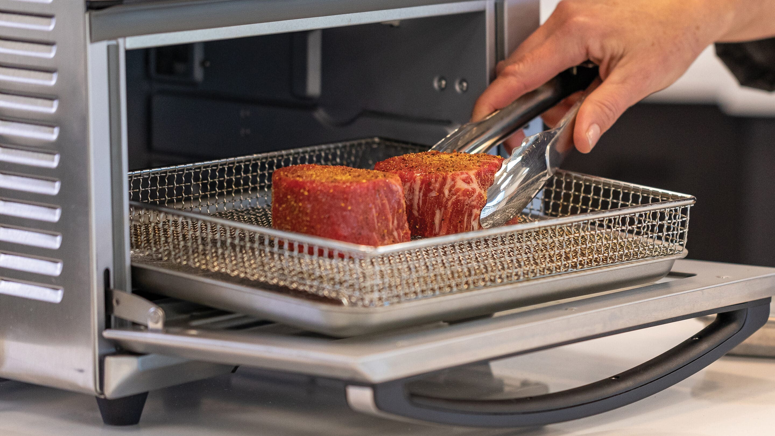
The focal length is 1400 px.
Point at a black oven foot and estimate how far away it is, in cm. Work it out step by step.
Position in the image: (122, 409)
Opposite edges: (100, 413), (144, 405)
Apparent size = √((144 − 100)² + (413 − 405)²) = 45 px
Actual size ≈ 2.4 cm
Distance = focal length × actual size ÷ apparent size = 1400 × 2.4 ÷ 45 = 74.7 cm
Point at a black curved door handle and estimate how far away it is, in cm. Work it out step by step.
Position in the image: (585, 394)
Opposite edges: (380, 410), (768, 316)
Apparent size = √((768 − 380)² + (410 − 316)²) = 399 px
Actual size ≈ 21.5 cm
Distance = focal length × actual size ÷ apparent size = 1400 × 21.5 ÷ 399 = 75.4 cm
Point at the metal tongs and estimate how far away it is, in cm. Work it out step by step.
Position in the image: (532, 148)
Opposite edges: (481, 222), (586, 64)
Apparent size = √((586 − 481)² + (222 − 64)²) = 190 px
Actual size ≈ 11.9 cm
Distance = focal length × actual size ÷ apparent size = 1400 × 11.9 ÷ 190 = 87.7 cm
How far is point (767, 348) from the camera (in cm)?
89.6
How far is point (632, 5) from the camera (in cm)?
95.2
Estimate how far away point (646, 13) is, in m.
0.953
